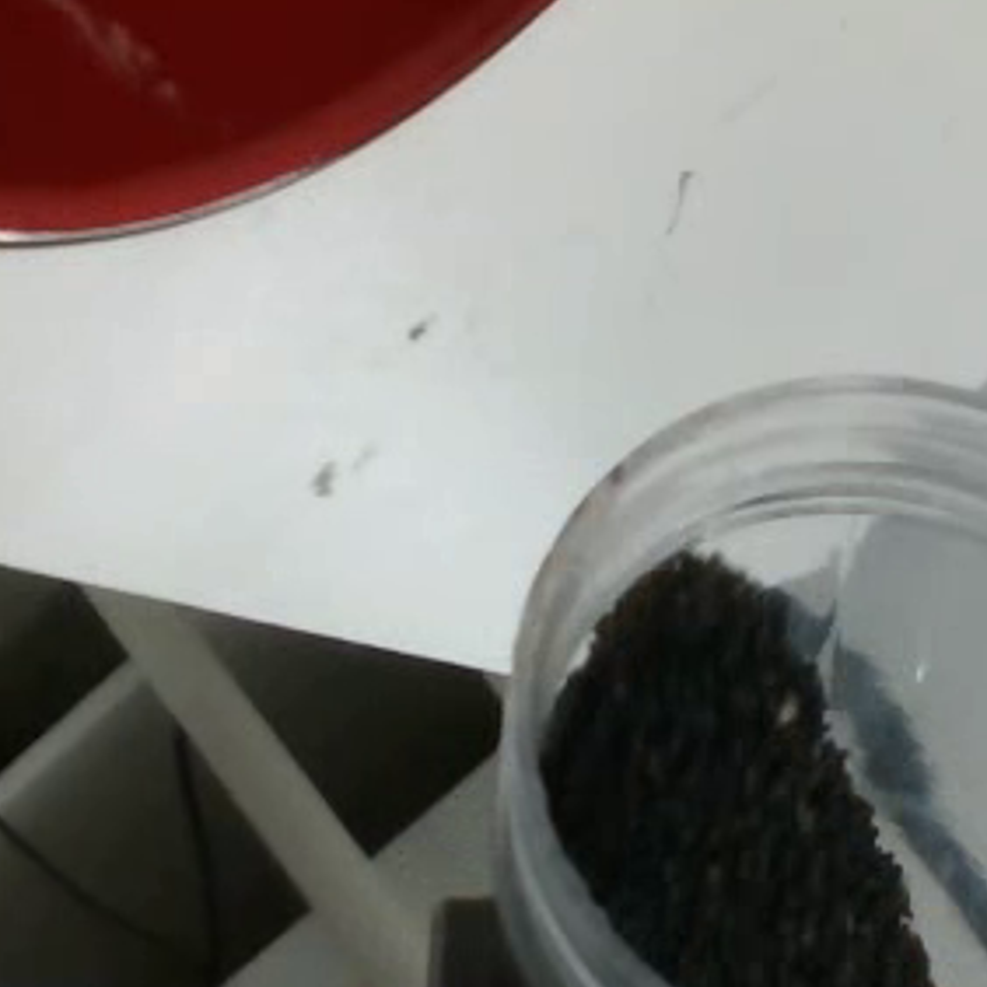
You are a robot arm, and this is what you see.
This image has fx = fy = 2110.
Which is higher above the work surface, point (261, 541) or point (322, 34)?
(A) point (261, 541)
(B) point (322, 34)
B
